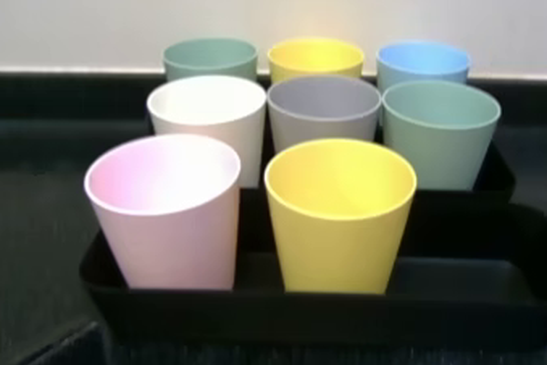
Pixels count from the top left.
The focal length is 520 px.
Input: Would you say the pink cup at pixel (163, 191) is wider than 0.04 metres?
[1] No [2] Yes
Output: 2
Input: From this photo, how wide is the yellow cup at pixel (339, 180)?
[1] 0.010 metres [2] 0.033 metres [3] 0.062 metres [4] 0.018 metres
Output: 3
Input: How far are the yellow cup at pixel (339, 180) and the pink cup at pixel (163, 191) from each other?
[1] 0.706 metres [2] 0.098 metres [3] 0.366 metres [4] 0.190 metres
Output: 2
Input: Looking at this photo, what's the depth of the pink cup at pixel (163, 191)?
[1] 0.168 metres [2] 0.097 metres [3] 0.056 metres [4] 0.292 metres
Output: 4
